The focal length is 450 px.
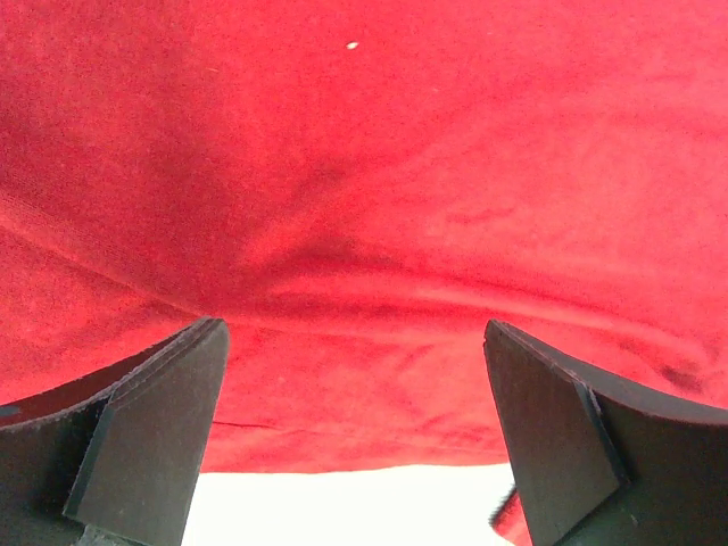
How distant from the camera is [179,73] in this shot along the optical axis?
14.6 centimetres

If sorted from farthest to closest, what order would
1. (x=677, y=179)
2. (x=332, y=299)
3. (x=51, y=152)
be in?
1. (x=677, y=179)
2. (x=332, y=299)
3. (x=51, y=152)

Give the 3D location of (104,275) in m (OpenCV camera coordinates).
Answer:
(-0.091, 0.000, 0.155)

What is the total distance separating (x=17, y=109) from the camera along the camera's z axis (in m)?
0.132

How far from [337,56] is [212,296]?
0.333 feet

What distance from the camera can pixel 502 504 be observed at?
0.972 feet

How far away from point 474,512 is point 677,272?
0.207 metres

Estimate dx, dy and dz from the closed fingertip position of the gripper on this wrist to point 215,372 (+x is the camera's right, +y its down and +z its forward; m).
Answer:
(-0.043, 0.012, -0.012)

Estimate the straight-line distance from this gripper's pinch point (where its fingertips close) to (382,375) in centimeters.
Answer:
7.7

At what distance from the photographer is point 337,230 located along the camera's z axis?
18.5 cm

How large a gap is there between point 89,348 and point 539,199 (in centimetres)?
20.9

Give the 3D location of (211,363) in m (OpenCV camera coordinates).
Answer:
(-0.046, 0.026, 0.132)

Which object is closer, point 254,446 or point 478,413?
point 254,446

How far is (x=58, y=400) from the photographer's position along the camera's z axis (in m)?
0.079

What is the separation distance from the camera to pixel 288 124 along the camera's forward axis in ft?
0.541

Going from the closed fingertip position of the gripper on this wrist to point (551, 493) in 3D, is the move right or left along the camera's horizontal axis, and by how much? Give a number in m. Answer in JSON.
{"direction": "right", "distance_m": 0.045}

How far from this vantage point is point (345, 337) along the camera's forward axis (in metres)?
0.204

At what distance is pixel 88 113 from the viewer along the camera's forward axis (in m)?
0.139

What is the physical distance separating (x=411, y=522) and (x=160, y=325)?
0.191m

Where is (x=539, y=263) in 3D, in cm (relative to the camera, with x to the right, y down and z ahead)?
(9.3, -0.6, 23.7)

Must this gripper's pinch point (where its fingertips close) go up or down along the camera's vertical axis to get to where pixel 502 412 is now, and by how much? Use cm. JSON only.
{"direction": "down", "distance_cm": 2.3}

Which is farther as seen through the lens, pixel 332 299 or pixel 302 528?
pixel 302 528

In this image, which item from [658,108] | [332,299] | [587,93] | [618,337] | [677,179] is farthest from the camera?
[618,337]

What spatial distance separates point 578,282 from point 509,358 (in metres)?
0.152

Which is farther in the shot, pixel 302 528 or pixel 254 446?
pixel 302 528

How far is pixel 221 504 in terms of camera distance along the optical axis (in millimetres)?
205

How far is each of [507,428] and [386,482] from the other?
140 millimetres
